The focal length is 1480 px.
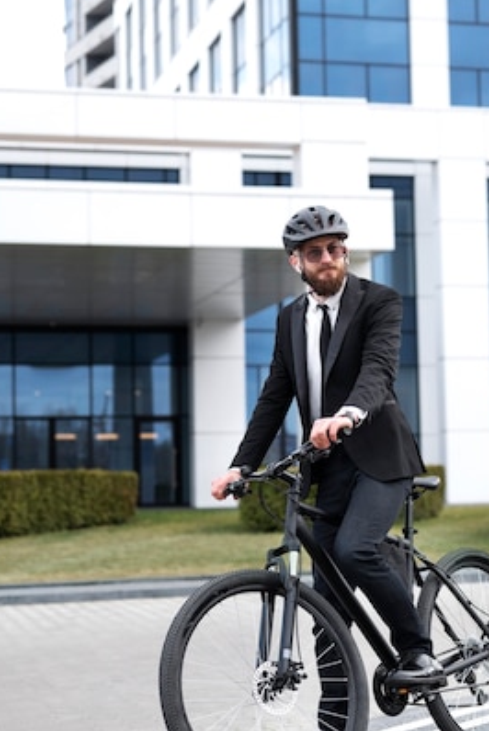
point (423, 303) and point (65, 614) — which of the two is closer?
point (65, 614)

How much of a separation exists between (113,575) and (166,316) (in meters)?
17.7

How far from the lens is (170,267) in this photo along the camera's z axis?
2682 centimetres

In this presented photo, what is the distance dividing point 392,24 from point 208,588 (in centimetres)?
3222

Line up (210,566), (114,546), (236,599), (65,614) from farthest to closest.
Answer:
1. (114,546)
2. (210,566)
3. (65,614)
4. (236,599)

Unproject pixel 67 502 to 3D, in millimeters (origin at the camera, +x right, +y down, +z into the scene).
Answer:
(-3146, 2428, 26344)

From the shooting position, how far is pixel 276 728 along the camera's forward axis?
5527 millimetres

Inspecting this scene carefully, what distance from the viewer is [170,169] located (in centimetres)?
3637

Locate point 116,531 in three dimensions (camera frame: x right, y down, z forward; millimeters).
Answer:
(-2195, 2859, 25521)

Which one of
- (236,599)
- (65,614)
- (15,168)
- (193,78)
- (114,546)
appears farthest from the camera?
(193,78)

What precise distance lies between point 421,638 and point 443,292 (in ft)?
94.4

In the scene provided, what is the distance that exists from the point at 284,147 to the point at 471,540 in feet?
28.4

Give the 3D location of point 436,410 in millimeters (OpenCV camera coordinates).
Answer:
(4689, 1099, 36037)

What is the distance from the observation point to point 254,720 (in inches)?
206

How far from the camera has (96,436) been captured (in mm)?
36830

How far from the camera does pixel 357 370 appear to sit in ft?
19.3

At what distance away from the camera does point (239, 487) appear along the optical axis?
559cm

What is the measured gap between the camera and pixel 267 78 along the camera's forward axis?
125ft

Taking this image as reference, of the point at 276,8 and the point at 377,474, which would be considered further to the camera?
the point at 276,8

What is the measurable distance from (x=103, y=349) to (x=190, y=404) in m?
2.90

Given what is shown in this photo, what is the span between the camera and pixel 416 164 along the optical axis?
35817 millimetres

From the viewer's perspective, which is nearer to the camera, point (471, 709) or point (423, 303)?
point (471, 709)

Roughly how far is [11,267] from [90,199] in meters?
2.93
